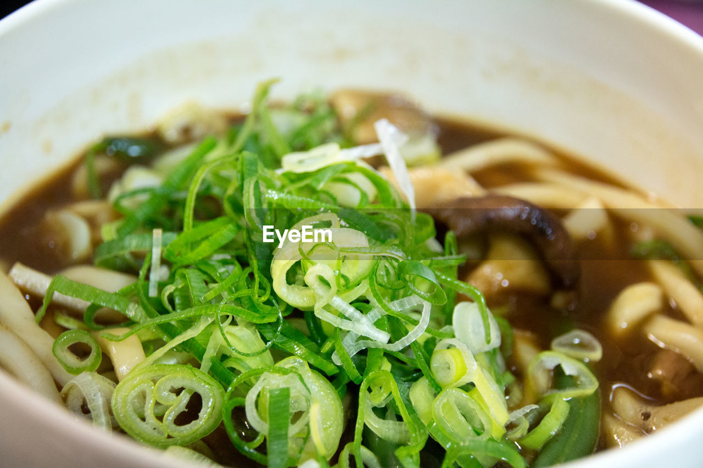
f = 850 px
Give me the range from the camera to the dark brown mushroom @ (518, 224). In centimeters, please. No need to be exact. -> Approximately 20 centimeters.
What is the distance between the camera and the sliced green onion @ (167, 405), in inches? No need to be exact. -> Close to 6 inches.
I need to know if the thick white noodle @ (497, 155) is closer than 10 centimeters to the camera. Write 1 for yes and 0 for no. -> 0
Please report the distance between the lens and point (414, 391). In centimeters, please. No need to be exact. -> Approximately 17 centimeters.
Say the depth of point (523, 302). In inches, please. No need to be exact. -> It's about 8 inches away.
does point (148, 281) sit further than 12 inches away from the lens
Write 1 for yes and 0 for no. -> 0
